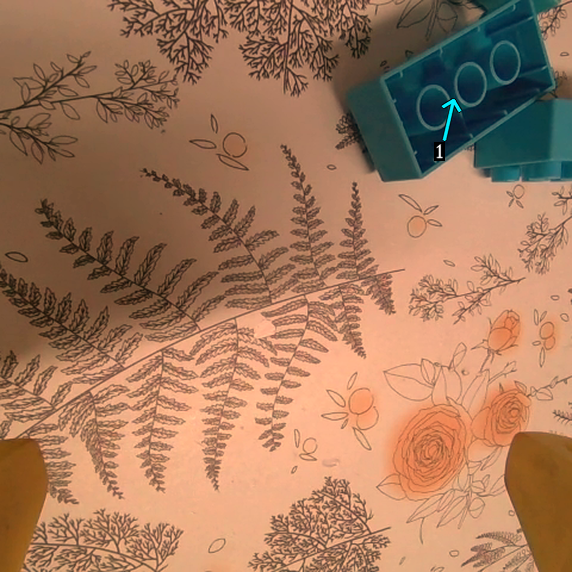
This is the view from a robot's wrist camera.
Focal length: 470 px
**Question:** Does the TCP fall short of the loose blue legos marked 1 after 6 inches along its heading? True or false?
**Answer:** false

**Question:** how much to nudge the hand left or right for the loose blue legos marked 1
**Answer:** right 2.2 inches

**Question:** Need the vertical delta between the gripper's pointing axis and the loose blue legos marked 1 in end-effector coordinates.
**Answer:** up 2.4 inches

